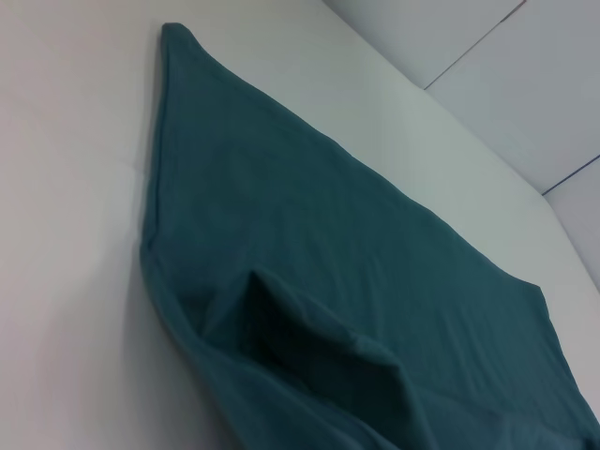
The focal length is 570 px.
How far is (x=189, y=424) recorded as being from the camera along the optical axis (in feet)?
0.791

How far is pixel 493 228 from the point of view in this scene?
738 millimetres

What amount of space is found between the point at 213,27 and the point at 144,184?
9.39 inches

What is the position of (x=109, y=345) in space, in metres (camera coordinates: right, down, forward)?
(-0.076, 0.048, 0.236)

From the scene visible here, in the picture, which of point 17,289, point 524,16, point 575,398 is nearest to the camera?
point 17,289

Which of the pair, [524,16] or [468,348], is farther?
[524,16]

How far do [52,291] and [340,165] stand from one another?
0.322 m

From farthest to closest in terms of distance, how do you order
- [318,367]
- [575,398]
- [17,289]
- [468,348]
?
[575,398] → [468,348] → [318,367] → [17,289]

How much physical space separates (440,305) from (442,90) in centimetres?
52.7

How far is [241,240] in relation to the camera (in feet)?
1.118

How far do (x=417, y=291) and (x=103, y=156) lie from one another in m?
0.278

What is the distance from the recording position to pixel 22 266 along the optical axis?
23.0cm

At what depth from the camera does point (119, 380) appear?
0.755ft

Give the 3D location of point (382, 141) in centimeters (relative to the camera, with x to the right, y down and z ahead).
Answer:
(9.9, -9.8, 63.7)

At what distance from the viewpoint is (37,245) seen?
9.45 inches

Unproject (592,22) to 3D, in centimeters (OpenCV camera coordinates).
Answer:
(44.1, -30.6, 84.9)

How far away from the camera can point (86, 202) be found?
0.274 m

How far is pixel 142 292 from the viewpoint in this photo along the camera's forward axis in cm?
26.5

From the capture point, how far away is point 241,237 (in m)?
0.342

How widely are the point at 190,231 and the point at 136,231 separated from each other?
34 millimetres

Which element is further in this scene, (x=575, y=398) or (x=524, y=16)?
(x=524, y=16)

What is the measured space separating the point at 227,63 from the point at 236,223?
18.3cm
